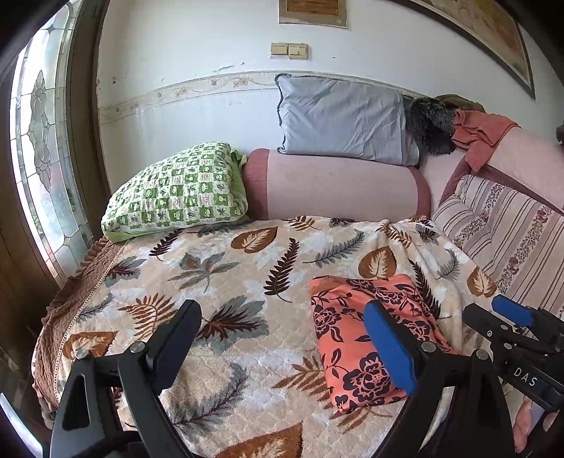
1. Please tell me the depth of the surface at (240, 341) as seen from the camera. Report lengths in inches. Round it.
Somewhere near 14 inches.
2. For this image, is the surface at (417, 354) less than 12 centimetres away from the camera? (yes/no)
Yes.
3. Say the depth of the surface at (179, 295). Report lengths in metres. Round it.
Roughly 0.43 metres.
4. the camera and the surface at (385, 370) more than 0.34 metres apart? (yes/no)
No.
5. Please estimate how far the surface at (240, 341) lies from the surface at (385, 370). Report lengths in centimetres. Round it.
roughly 24 centimetres
